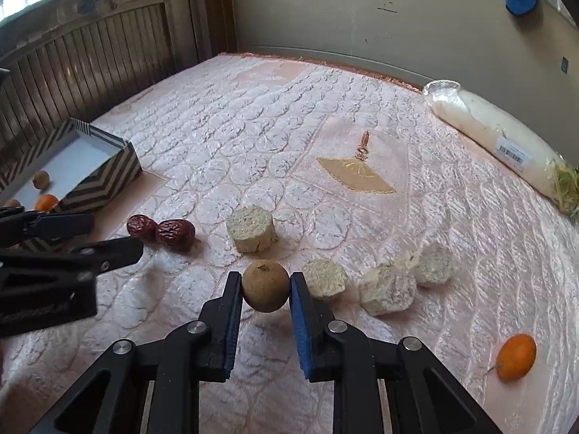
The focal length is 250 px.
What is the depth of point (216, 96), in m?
0.334
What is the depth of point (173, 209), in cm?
18.7
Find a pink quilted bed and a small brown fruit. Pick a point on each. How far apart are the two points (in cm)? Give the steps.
Pink quilted bed: at (259, 142), depth ≈ 24.1 cm
Small brown fruit: at (264, 286), depth ≈ 10.6 cm
Offset across the image ≈ 10.7 cm
Depth offset = 24.1 - 10.6 = 13.5 cm
Straight-line distance = √(offset across the image² + depth offset²) = √(10.7² + 13.5²) = 17.2 cm
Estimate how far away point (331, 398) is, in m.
0.097
